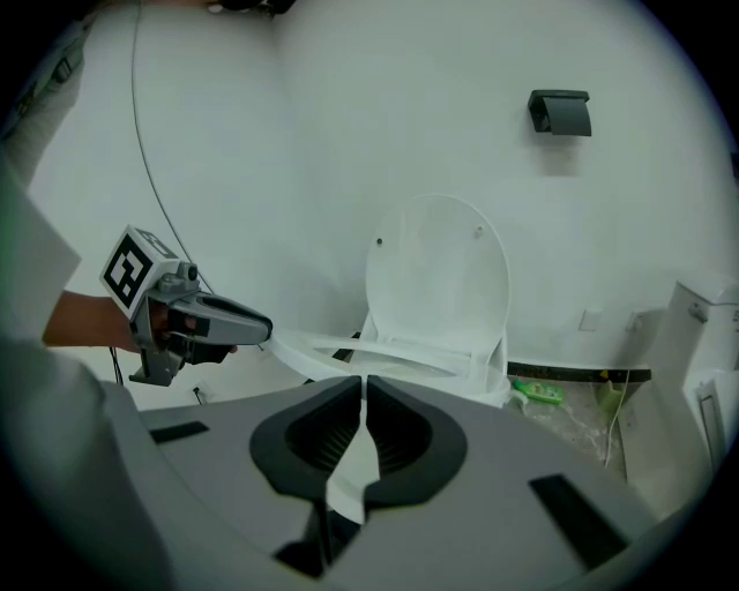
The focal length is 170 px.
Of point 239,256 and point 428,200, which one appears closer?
point 428,200

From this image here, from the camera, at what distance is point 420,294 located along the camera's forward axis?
44.3 cm

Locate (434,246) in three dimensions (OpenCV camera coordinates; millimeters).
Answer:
(157, -106, 390)

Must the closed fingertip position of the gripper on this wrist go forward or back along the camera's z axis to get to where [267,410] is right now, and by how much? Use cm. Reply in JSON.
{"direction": "back", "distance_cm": 5.0}

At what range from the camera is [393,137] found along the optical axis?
0.54m

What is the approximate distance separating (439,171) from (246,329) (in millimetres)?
704

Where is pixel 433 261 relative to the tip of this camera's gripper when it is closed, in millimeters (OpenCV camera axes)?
(164, -125, 294)

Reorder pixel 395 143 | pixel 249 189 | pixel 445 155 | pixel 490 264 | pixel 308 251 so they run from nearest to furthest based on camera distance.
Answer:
pixel 490 264 → pixel 445 155 → pixel 395 143 → pixel 249 189 → pixel 308 251

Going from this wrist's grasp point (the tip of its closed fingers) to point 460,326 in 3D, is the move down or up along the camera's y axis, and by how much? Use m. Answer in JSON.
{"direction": "down", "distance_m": 0.032}

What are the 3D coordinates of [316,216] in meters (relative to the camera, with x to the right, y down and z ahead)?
(-0.287, -0.421, 0.917)

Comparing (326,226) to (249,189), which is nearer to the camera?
(249,189)

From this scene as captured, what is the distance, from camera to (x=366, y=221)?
0.79m

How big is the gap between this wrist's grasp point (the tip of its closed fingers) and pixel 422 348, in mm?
403

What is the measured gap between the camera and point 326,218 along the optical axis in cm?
91.6

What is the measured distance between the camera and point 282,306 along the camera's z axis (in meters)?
0.80

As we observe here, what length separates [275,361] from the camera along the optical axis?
780 millimetres

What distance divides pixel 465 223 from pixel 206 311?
44.7 cm

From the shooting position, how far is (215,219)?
20.79 inches

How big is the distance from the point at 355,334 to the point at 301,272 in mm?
581

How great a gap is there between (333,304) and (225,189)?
0.81m

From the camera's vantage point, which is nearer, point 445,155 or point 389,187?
point 445,155

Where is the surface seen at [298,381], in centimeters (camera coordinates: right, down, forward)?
(-39.5, 51.4, 89.0)

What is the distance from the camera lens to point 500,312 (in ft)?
1.05

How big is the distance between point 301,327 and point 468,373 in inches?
31.16

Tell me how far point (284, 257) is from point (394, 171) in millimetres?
625

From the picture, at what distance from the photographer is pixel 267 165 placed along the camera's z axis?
0.66 meters

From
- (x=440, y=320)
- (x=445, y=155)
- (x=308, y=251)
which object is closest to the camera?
(x=440, y=320)
